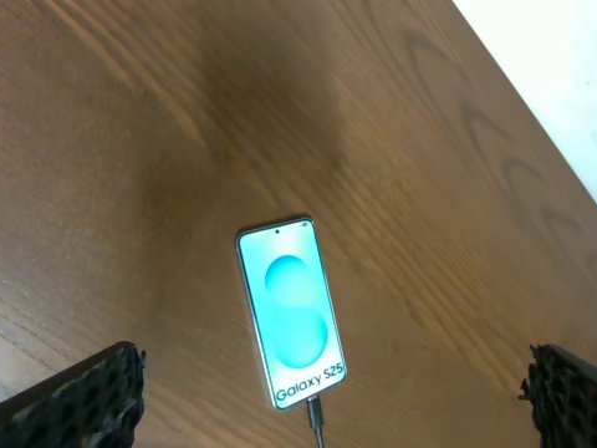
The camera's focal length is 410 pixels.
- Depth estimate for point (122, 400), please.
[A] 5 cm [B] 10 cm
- [B] 10 cm
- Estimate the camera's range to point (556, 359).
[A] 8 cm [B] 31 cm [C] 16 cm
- [A] 8 cm
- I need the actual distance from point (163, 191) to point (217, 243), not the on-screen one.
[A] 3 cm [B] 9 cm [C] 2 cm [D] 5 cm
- [D] 5 cm
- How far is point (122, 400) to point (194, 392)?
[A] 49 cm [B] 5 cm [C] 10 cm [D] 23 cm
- [D] 23 cm
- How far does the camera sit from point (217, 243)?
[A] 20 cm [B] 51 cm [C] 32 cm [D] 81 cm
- [C] 32 cm
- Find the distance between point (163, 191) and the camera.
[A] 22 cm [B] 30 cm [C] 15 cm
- [B] 30 cm
